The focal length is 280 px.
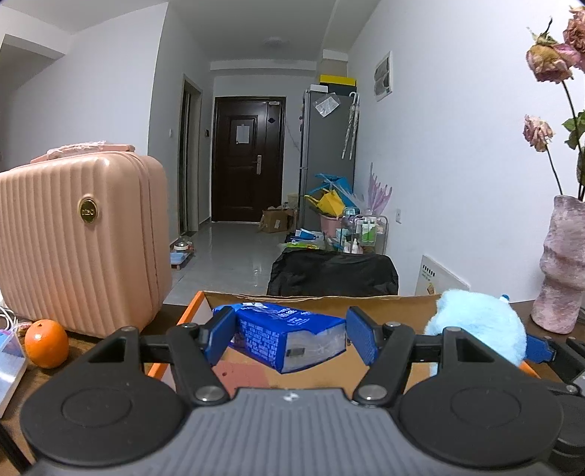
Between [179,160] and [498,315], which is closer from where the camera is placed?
[498,315]

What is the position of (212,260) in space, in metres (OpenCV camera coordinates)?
(-0.831, 0.229, 2.803)

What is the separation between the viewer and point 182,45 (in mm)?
2487

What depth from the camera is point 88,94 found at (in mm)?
1979

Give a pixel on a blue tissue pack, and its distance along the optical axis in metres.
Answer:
(294, 341), 0.119 metres

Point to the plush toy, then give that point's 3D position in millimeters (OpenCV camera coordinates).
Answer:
[480, 330], at (125, 61, 147)

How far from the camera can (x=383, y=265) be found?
103.3cm

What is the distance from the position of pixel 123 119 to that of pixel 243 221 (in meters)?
2.777

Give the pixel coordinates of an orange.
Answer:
(46, 343)

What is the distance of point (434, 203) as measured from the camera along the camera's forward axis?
1238 millimetres

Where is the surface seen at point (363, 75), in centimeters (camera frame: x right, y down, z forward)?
(70.2, -161.2, 237.2)

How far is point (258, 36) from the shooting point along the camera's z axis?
2.937m

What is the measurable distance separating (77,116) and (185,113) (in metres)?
1.466

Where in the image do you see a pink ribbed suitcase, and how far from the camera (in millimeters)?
[78, 240], 244 millimeters

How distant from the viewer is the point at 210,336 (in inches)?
4.08

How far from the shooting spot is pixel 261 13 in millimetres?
2314

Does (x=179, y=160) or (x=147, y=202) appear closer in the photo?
(x=147, y=202)

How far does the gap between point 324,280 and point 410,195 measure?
32.55 inches

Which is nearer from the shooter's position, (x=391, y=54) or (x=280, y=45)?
(x=391, y=54)

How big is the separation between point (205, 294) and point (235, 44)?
4.033 metres

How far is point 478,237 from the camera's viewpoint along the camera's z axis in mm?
896
